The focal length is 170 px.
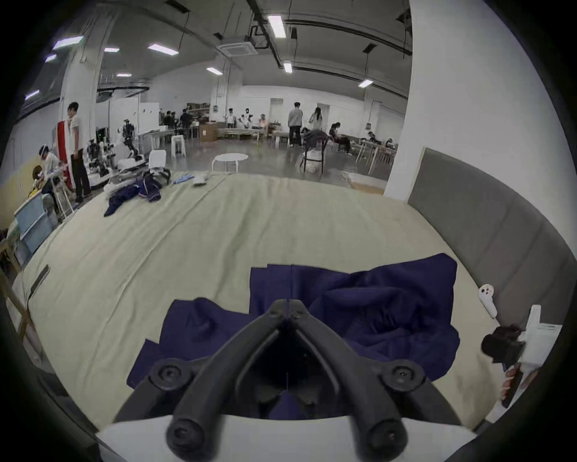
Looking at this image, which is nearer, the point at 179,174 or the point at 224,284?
the point at 224,284

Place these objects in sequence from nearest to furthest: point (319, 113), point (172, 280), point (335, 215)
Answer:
point (172, 280) → point (335, 215) → point (319, 113)

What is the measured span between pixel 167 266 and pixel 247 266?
0.194 meters

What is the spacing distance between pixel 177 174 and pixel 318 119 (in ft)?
19.528

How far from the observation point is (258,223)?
0.519 m

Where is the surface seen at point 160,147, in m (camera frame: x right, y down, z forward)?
(-4.699, -3.065, 4.597)

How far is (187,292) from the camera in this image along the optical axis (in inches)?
11.41

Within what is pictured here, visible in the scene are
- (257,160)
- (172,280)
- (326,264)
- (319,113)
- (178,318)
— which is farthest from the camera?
(319,113)

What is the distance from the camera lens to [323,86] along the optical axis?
597.6cm

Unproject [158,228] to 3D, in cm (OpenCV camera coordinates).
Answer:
(-40.4, -0.9, 43.4)

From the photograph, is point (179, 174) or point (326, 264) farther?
point (179, 174)

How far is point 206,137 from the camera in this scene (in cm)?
611.1

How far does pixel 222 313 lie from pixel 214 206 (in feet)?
1.377

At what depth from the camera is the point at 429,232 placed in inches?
25.13

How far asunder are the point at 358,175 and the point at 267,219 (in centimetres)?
330.9

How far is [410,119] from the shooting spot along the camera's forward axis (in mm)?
934

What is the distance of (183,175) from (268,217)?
691 mm

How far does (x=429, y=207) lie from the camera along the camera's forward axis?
0.727m

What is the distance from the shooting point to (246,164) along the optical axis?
120.58 inches

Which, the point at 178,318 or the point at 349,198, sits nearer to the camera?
the point at 178,318

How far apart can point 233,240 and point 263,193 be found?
1.113ft

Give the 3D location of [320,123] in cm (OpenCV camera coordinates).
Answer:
(116.2, -393.9, 534.8)

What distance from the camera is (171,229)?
0.439 meters
